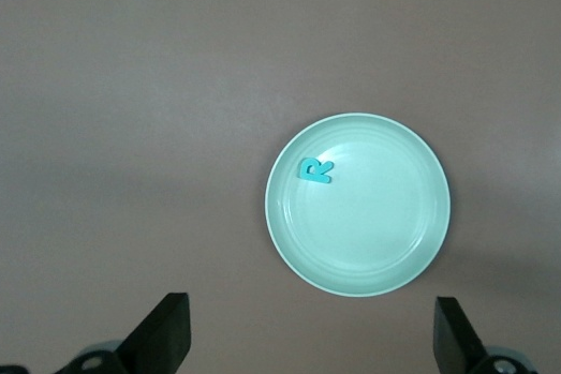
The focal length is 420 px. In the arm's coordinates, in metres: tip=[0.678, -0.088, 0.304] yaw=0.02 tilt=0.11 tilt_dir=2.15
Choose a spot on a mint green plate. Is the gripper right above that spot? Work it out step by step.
Mint green plate: pixel (358, 198)
Going straight down, the gripper lands at: (347, 216)
Gap right in the picture: about 0.013 m
Gap up in the picture: about 0.021 m
Picture right, in the arm's axes = (cos(yaw), sin(yaw)) = (cos(0.02), sin(0.02)) = (1.000, 0.020)
Picture up, in the arm's axes = (-sin(yaw), cos(yaw)) = (-0.020, 1.000)
Move = gap right * picture right + gap up * picture up = 0.013 * (1.000, 0.020) + 0.021 * (-0.020, 1.000) = (0.013, 0.021) m
New position = tip + move = (0.678, -0.088) + (0.013, 0.021) = (0.691, -0.067) m
Distance to move = sqrt(0.013^2 + 0.021^2) = 0.025 m
Lined up (within 0.02 m)? 0.025 >= 0.02, so no
